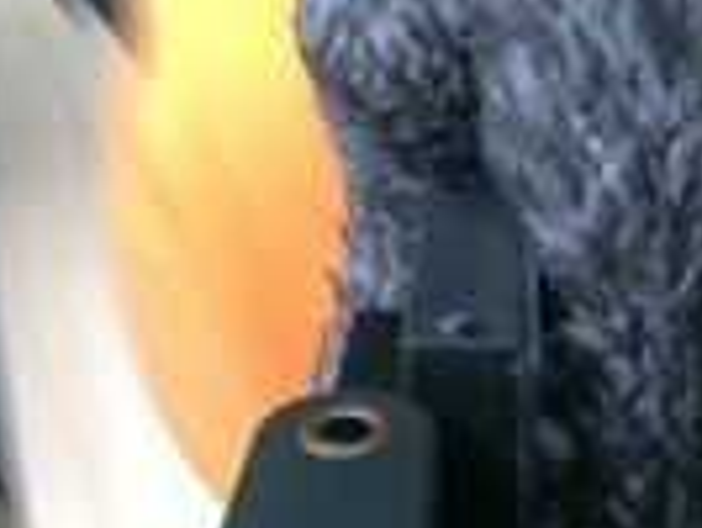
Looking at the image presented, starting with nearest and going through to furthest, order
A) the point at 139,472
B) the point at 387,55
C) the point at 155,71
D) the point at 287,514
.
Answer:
the point at 287,514, the point at 387,55, the point at 155,71, the point at 139,472

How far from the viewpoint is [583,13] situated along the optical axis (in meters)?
0.08

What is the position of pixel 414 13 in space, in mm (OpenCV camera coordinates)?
(5, -18, 81)

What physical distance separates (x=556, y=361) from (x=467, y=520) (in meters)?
0.01

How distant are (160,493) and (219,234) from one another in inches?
5.55

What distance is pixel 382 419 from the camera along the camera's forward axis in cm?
6.8

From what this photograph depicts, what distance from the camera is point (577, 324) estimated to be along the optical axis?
8.1cm

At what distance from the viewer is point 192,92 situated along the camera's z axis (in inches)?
6.18

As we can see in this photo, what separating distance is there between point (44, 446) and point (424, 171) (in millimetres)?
239

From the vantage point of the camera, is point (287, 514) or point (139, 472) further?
point (139, 472)

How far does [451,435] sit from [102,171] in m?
0.31

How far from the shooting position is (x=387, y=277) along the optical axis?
0.09 meters

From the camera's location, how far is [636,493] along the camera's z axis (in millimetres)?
82

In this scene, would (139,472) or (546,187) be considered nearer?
(546,187)

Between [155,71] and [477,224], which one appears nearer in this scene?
[477,224]

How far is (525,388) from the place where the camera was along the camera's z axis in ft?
0.23

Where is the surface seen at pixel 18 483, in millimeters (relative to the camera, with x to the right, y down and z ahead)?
(-80, 53, 301)

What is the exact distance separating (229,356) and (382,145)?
7.4 centimetres

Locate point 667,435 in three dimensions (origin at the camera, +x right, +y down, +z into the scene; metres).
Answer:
(0.023, 0.012, 0.081)

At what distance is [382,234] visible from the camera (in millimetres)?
90

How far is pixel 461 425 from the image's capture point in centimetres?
7.1

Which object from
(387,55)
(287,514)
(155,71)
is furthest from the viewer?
(155,71)
